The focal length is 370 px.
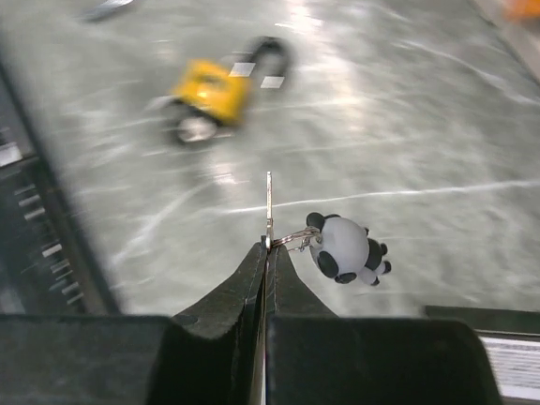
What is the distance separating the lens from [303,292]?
9.4 cm

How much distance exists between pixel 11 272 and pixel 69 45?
0.216m

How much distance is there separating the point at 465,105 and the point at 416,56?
0.167 ft

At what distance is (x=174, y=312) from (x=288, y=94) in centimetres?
20.5

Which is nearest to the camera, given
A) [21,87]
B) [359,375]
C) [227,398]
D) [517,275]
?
[359,375]

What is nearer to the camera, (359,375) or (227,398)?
(359,375)

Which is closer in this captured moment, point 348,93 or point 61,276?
point 348,93

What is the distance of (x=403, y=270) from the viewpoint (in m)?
0.275

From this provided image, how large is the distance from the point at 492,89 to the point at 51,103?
36.9 centimetres

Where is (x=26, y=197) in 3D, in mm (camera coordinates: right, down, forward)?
(-226, -5, 347)

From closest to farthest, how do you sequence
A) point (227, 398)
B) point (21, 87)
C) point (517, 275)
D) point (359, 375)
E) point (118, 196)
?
point (359, 375) → point (227, 398) → point (517, 275) → point (118, 196) → point (21, 87)

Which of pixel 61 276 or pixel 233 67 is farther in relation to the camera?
pixel 61 276

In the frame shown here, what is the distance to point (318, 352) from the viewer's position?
0.032 meters

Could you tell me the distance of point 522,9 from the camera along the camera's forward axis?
210mm

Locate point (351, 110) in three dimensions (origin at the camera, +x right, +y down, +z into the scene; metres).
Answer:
(0.062, -0.071, 0.282)

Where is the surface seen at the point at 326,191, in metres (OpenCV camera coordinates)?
(0.044, -0.008, 0.287)

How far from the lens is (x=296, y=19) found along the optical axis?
0.952 ft

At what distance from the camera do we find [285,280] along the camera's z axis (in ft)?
0.338

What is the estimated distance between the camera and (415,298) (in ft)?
0.896

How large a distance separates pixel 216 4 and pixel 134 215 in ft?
0.622

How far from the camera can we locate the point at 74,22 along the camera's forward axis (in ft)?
1.096

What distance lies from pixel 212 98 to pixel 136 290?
0.582 ft

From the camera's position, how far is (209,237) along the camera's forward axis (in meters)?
0.309
